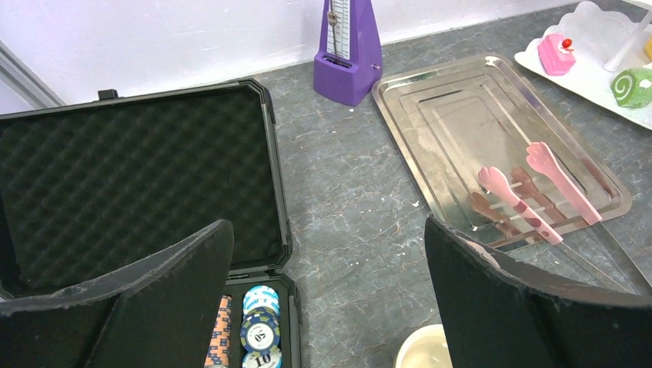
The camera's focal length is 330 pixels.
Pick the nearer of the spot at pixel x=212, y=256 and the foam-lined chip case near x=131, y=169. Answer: For the spot at pixel x=212, y=256 versus the foam-lined chip case near x=131, y=169, closer to the camera is the spot at pixel x=212, y=256.
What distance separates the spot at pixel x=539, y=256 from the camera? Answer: The spot at pixel x=539, y=256 is at a depth of 40.8 cm.
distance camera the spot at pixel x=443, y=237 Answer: From where the picture was taken, the spot at pixel x=443, y=237 is about 12.2 cm away.
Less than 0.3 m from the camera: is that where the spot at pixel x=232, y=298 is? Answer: No.
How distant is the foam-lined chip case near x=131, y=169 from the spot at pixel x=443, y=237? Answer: Going straight from the spot at pixel x=443, y=237 to the foam-lined chip case near x=131, y=169 covers 37.1 cm.
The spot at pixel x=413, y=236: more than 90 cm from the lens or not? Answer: No.
